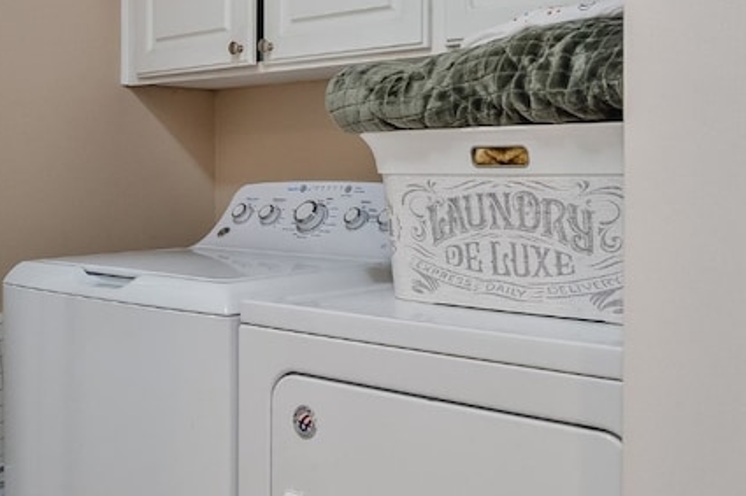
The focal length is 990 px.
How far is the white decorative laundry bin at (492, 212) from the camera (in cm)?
131.9
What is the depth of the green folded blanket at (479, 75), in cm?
127.3
